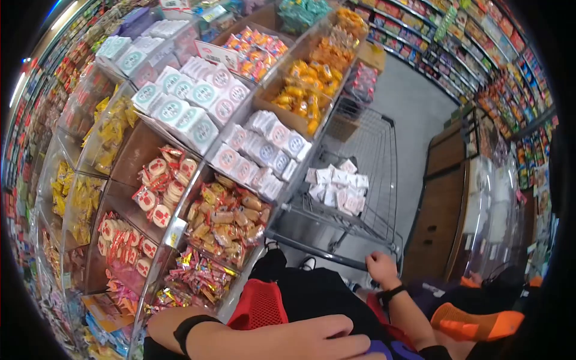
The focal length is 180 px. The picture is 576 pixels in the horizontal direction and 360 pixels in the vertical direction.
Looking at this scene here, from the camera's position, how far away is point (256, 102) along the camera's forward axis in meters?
0.707

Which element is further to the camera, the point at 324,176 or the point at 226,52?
the point at 324,176

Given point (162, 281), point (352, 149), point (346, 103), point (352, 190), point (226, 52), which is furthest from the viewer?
point (352, 149)

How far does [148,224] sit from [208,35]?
776 mm

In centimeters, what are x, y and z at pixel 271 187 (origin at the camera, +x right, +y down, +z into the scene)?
(-4.6, 6.2, 74.8)

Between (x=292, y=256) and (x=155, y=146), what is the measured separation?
1152 mm

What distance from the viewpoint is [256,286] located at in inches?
16.53

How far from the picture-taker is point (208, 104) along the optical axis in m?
0.505

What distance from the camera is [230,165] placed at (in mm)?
660

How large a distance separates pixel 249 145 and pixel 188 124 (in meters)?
0.309

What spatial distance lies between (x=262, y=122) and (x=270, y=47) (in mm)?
341

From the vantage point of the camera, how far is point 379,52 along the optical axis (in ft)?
4.173

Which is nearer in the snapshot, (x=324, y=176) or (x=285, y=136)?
(x=285, y=136)

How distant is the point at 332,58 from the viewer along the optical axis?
1015mm

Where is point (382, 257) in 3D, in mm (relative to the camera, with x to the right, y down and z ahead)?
(321, 276, 488)

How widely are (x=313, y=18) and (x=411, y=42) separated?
2.635m

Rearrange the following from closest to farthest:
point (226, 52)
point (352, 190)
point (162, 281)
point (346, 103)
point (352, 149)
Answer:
point (226, 52) → point (162, 281) → point (352, 190) → point (346, 103) → point (352, 149)

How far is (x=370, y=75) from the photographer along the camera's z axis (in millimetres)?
1089

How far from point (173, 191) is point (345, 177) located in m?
0.904

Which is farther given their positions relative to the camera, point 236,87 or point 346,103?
point 346,103

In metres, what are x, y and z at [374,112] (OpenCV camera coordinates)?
(0.548, -0.359, 0.967)

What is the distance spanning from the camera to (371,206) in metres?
0.950

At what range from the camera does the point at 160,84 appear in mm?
425
